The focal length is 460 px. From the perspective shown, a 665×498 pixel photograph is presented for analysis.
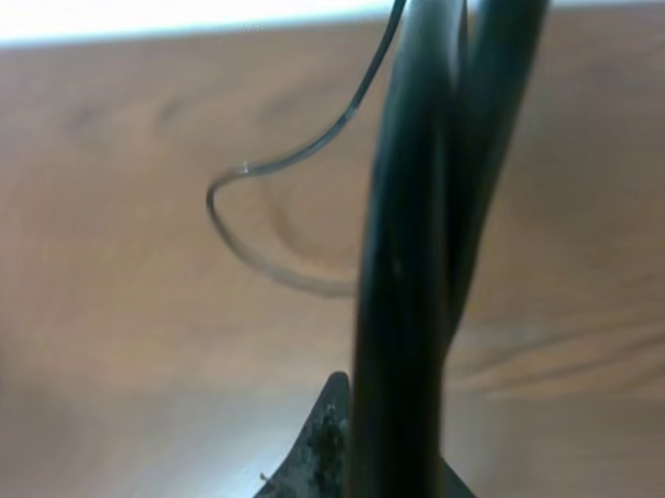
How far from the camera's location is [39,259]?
411 mm

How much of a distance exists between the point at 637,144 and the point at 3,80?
57.5cm

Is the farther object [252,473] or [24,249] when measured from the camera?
[24,249]

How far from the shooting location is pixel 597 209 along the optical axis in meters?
0.337

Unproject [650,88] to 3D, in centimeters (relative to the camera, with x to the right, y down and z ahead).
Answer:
(25.1, -12.7, 34.5)

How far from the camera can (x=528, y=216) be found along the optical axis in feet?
1.131

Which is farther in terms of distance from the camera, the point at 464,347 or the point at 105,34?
the point at 105,34

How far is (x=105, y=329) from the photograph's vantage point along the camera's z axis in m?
0.388

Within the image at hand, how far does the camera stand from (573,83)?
35.6cm

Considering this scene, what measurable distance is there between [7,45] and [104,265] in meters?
0.257

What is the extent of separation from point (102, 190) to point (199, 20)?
181 millimetres

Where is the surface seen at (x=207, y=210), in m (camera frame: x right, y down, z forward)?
(-0.106, -0.033, 0.392)

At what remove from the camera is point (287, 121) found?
0.394 meters

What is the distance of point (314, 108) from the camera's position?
1.285 ft

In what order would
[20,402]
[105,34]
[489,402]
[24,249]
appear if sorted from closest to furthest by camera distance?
[489,402]
[20,402]
[24,249]
[105,34]

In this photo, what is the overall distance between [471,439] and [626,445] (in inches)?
4.17

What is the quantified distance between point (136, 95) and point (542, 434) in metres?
0.442

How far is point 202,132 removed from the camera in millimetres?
406

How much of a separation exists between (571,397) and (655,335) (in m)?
0.076

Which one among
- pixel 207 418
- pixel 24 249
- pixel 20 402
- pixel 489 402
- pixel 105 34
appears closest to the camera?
pixel 489 402

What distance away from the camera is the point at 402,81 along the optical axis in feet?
1.238

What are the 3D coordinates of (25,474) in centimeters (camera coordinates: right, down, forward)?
(-24.9, 18.4, 37.8)

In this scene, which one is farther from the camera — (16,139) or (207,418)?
(16,139)
